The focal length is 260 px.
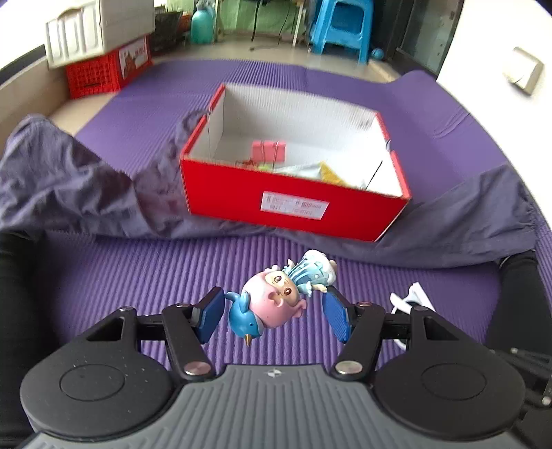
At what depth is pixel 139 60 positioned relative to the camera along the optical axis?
0.76 m

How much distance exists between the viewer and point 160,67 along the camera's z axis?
31.99 inches

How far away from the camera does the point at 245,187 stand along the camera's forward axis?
297mm

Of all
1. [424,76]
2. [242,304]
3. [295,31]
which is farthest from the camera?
[295,31]

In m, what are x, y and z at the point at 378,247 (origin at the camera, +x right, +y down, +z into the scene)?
(0.151, 0.027, 0.350)

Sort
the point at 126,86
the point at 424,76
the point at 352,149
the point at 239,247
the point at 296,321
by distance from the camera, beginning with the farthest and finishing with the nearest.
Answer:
1. the point at 424,76
2. the point at 126,86
3. the point at 352,149
4. the point at 239,247
5. the point at 296,321

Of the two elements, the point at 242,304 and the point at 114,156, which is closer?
the point at 242,304

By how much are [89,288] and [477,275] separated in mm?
621

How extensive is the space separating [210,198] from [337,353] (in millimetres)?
245

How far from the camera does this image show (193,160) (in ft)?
0.88

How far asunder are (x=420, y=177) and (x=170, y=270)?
535mm

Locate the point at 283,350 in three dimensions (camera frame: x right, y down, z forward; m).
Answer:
(0.012, 0.135, 0.265)

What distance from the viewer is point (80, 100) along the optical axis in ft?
2.06

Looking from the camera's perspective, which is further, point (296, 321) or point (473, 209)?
point (473, 209)

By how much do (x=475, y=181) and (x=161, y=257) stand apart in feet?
1.77

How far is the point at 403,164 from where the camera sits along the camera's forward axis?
53.0 cm

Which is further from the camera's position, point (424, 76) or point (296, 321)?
point (424, 76)

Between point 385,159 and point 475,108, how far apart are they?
1.771 ft

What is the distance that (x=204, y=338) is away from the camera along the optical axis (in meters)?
0.10

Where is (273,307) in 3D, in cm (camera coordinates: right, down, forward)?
(0.0, 4.0, 12.7)

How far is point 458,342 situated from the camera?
0.06 meters

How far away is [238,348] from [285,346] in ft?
0.17

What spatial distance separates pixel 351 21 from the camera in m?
1.09
